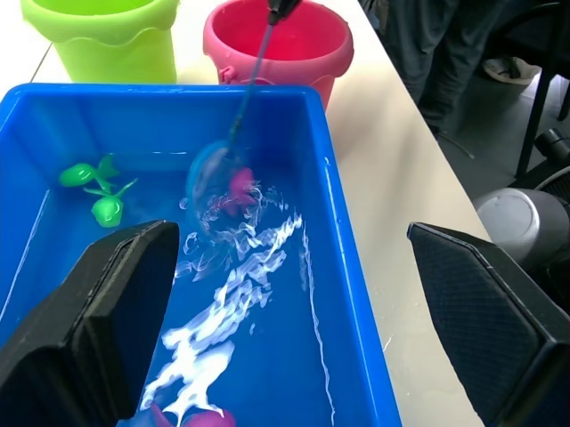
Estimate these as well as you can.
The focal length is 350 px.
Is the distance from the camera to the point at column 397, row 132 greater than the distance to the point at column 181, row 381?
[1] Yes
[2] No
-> [1]
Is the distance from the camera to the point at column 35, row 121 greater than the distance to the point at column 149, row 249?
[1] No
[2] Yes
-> [2]
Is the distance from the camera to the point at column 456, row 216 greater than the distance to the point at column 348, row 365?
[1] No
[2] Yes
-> [2]
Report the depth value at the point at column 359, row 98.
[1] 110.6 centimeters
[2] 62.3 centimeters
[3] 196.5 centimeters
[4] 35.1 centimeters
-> [4]
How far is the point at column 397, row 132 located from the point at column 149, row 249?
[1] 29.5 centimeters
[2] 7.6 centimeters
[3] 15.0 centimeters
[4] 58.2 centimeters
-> [1]
